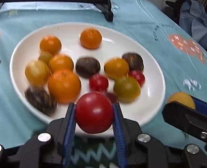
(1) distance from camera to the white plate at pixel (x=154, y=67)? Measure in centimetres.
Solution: Its depth is about 30.1 cm.
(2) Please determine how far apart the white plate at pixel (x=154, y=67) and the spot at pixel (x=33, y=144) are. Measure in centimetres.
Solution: Around 27.1 cm.
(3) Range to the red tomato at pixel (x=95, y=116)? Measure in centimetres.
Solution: About 10.7 cm from the camera.
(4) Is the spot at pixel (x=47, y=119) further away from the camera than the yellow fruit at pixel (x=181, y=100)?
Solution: yes
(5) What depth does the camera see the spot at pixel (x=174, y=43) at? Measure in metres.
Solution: It's roughly 0.443 m from the lens.
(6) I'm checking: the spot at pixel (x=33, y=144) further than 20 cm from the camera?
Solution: no
